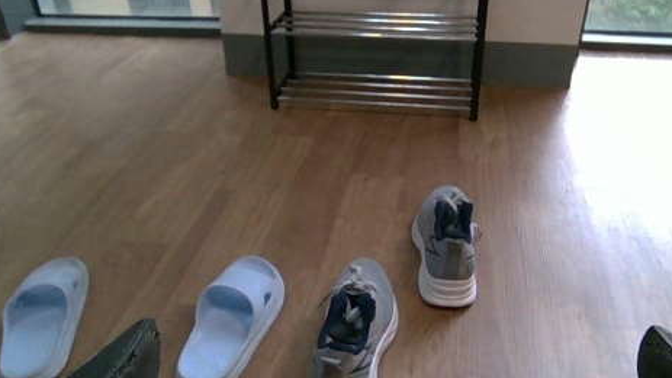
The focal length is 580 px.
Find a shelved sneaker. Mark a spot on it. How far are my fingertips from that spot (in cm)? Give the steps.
Where the fingertips would meet: pixel (398, 340), depth ~ 10.0 cm
Shelved sneaker: pixel (444, 231), depth ~ 84.7 cm
Forward = object depth - fingertip depth = 84.7 - 10.0 = 74.7 cm
Right of the fingertips ~ 12.6 cm
Down from the fingertips ~ 0.9 cm
Total distance = sqrt(forward**2 + right**2 + down**2) = sqrt(74.7**2 + 12.6**2 + 0.9**2) = 75.8 cm
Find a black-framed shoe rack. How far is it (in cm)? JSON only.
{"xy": [441, 93], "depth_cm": 157.7}
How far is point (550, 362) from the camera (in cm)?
76.6
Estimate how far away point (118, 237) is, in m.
1.012
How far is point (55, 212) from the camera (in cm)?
108.3
